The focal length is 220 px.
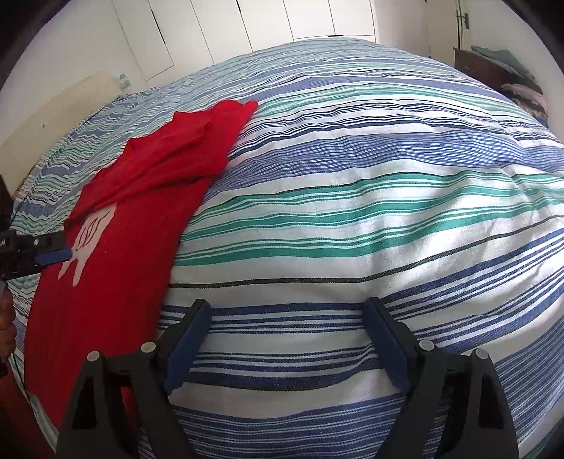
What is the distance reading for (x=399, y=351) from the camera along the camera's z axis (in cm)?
6.4

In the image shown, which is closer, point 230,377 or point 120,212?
point 230,377

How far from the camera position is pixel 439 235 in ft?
0.332

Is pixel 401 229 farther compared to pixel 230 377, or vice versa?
pixel 401 229

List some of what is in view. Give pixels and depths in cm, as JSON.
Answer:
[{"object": "striped blue-green bedspread", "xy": [353, 197], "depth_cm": 13.0}]

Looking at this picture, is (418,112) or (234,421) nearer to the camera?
(234,421)

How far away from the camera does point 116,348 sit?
101 mm

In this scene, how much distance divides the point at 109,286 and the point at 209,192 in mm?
119

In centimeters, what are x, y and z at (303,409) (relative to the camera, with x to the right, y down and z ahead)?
(0.8, 6.8, 7.0)

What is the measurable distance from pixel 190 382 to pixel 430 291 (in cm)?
12.5

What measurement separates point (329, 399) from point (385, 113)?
248mm

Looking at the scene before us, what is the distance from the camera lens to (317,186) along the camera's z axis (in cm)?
14.2

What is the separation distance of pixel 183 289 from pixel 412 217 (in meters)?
0.142

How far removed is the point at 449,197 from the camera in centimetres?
11.4

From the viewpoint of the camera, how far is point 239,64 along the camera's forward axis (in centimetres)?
71.2

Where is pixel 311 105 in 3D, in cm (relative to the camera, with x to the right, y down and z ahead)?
(3.1, -16.4, 22.3)

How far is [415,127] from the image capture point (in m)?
0.163

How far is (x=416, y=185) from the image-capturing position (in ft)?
0.410
